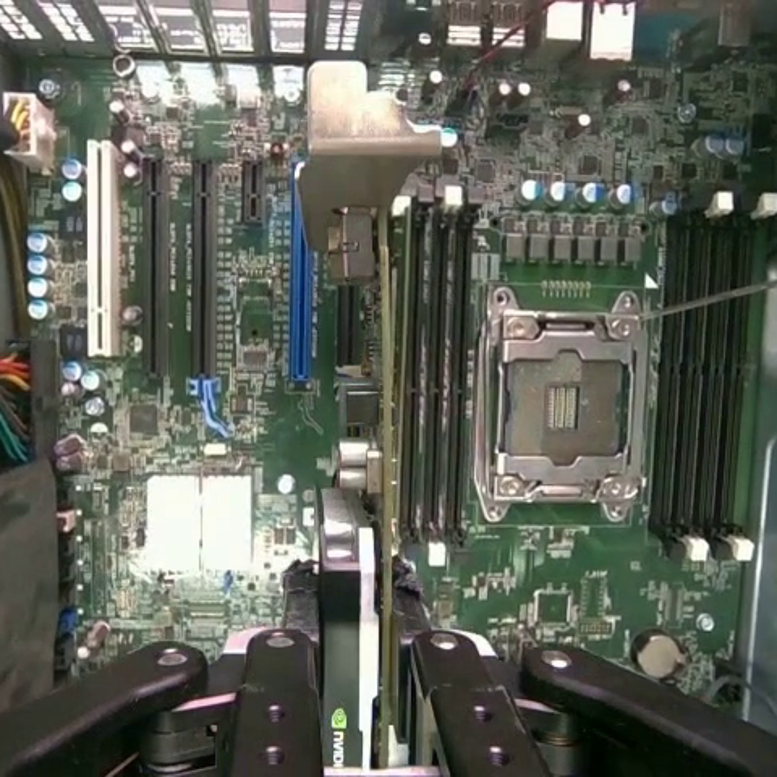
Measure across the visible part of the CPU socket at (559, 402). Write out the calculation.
Real span ≈ 8.4 cm
Edge pixels: (557, 502), (562, 311)
Span in the image = √((562 - 557)² + (502 - 311)²) = 191 px
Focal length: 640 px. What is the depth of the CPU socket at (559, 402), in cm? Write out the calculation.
Distance = focal length · real span / span in the image = 640 · 8.4 / 191 = 28.1 cm
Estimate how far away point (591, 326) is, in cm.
27.7
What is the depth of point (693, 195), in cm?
26.2
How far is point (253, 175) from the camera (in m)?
0.26
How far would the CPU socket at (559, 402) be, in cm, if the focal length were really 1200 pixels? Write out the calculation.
Distance = focal length · real span / span in the image = 1200 · 8.4 / 191 = 52.8 cm
